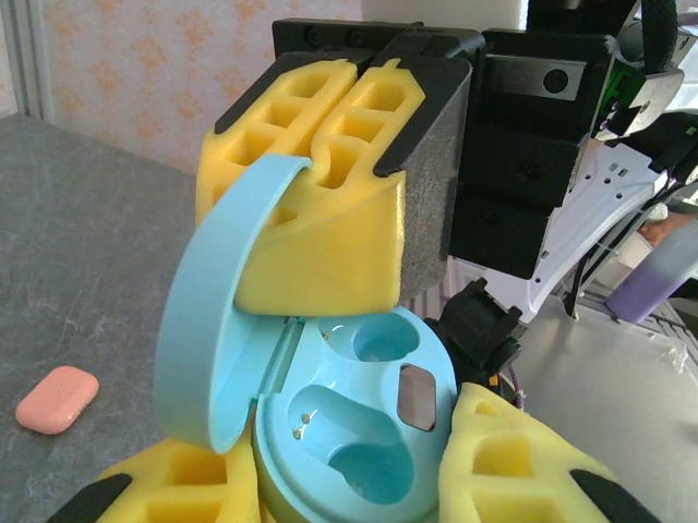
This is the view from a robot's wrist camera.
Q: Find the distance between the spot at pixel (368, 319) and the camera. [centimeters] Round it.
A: 11 cm.
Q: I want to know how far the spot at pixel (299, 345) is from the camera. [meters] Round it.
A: 0.09 m.
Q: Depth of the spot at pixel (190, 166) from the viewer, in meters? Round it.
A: 0.79 m.
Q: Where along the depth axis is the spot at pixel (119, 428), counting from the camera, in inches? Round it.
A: 15 in.
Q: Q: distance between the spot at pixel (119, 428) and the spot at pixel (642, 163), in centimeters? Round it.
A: 54 cm.
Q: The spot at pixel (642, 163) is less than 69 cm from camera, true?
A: Yes.
